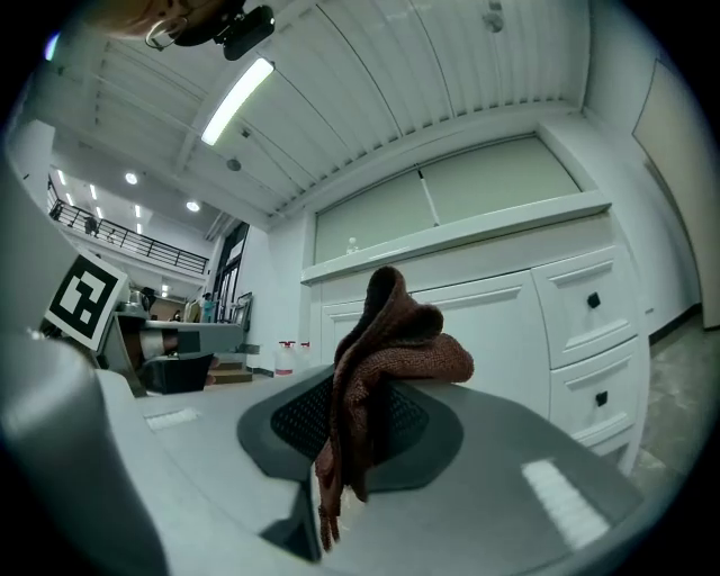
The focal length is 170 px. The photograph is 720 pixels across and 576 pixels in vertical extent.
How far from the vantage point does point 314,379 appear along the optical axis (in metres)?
0.083

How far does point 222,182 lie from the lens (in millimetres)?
2128

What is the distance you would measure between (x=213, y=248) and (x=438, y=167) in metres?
8.229

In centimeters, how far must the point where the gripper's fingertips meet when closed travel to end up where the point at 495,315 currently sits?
36.5

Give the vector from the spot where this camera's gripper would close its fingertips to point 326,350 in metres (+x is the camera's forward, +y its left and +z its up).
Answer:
(0.386, 0.090, -0.157)

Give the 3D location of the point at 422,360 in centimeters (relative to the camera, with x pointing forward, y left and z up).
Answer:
(8.5, -3.5, -4.3)

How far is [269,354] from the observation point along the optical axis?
2222 millimetres

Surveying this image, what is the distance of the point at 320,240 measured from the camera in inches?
100.48

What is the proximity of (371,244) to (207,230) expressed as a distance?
7373mm

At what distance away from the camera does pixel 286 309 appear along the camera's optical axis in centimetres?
226.0

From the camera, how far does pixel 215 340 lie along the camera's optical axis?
0.140 m

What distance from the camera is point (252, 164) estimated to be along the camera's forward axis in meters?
1.979

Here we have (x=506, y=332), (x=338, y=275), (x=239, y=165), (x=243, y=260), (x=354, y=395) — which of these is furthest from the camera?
(x=243, y=260)

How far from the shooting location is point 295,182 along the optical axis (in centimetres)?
246.0

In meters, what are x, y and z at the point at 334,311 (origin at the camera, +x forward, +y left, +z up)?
(0.517, 0.074, -0.091)

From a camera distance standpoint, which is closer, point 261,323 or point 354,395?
point 354,395

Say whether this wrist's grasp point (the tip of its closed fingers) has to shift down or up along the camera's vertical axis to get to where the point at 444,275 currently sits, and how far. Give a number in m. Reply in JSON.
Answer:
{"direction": "up", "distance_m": 0.069}

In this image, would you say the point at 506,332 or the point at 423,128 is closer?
the point at 506,332

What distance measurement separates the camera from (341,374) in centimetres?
8.7

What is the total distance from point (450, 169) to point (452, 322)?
7.021 ft

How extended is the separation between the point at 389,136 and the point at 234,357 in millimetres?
3825

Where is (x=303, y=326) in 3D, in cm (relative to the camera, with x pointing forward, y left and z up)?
(203.8, 69.5, -56.6)

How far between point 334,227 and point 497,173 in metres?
2.199

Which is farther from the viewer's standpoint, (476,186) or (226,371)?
(226,371)

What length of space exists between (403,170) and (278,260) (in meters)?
2.379

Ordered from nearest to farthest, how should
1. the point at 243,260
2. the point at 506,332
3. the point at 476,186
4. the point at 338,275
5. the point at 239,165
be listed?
the point at 506,332 → the point at 338,275 → the point at 476,186 → the point at 239,165 → the point at 243,260

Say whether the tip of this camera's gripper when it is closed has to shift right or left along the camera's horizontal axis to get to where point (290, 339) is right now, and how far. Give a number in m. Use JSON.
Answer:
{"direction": "left", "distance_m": 0.873}
